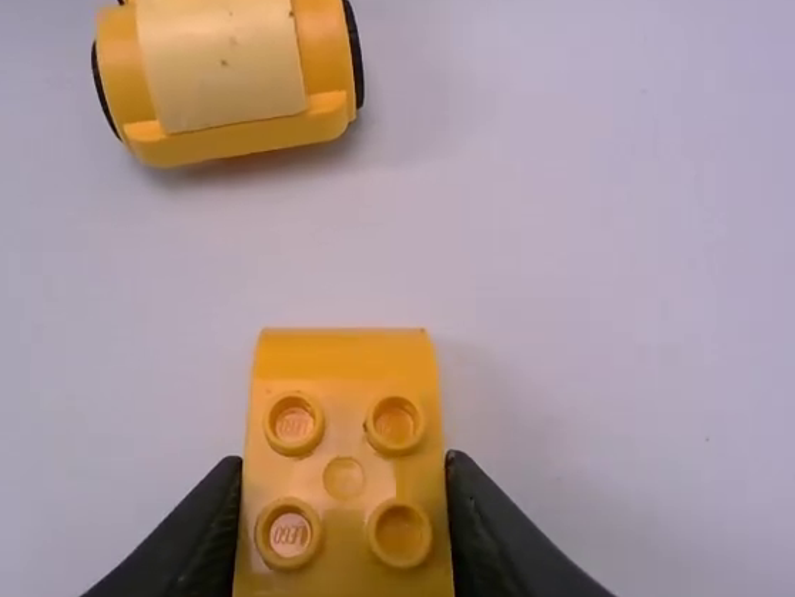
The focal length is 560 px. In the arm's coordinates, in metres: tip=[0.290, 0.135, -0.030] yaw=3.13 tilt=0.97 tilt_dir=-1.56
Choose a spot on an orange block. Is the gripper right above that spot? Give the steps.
Orange block: at (342, 362)
Spot straight below the gripper: (344, 486)
Gap right in the picture ≈ 0.001 m
Gap up in the picture ≈ 0.017 m
Picture right, in the arm's axes = (cos(yaw), sin(yaw)) = (cos(3.13), sin(3.13)) = (-1.000, 0.012)
Picture up, in the arm's axes = (-sin(yaw), cos(yaw)) = (-0.012, -1.000)
Move = gap right × picture right + gap up × picture up = 0.001 × (-1.000, 0.012) + 0.017 × (-0.012, -1.000) = (-0.001, -0.017) m
Target = tip + move = (0.290, 0.135) + (-0.001, -0.017) = (0.289, 0.118) m
Distance to move = √((-0.001)² + (-0.017)²) = 0.017 m
Lined up (within 0.02 m)? 0.017 < 0.02, so yes
